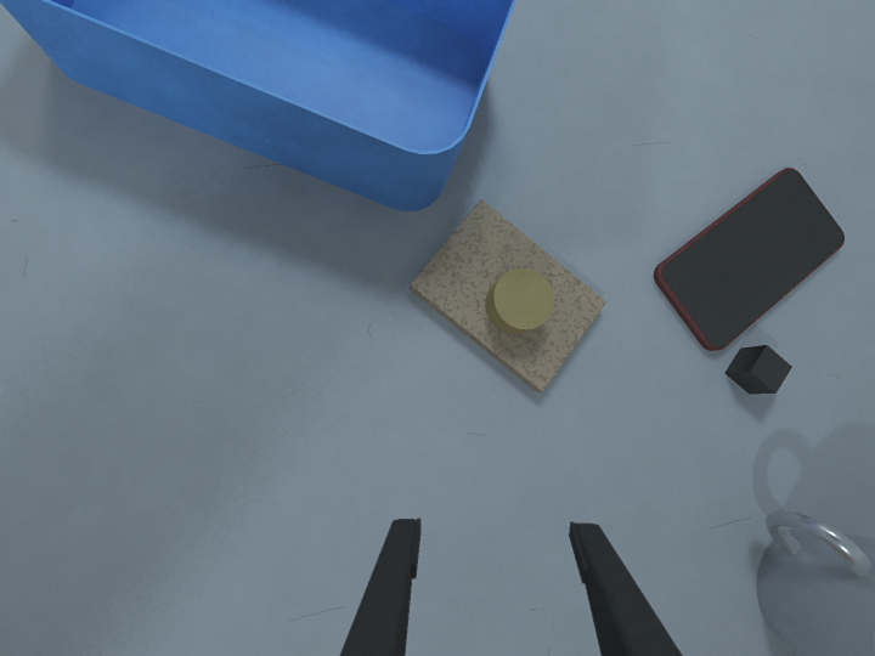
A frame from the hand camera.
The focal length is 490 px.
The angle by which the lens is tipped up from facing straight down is 12°.
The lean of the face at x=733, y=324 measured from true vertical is 90°.
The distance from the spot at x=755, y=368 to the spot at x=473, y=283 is 19.2 cm.
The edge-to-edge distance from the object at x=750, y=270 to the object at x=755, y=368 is 1.0 cm.
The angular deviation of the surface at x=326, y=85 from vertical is 90°.
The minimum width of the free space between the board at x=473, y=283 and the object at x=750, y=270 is 4.5 cm.
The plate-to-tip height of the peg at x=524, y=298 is 2.0 cm.
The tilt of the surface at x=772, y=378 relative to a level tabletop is 0°.
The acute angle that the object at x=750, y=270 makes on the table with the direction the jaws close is 37°.
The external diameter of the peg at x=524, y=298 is 3.7 cm.
